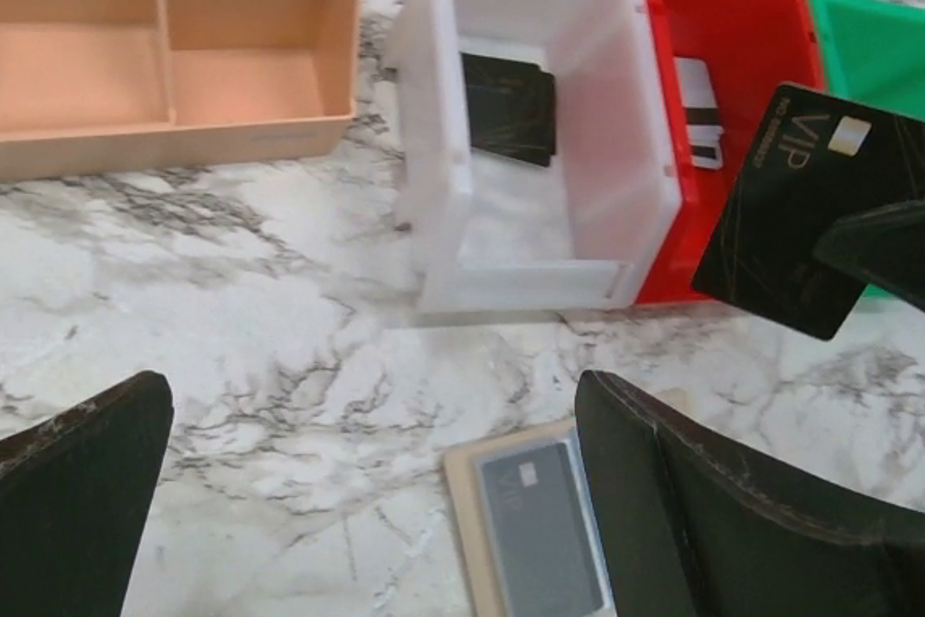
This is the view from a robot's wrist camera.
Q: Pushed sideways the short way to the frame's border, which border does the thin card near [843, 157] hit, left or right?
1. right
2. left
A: 1
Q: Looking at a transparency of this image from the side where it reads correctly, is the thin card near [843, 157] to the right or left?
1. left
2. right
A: 2
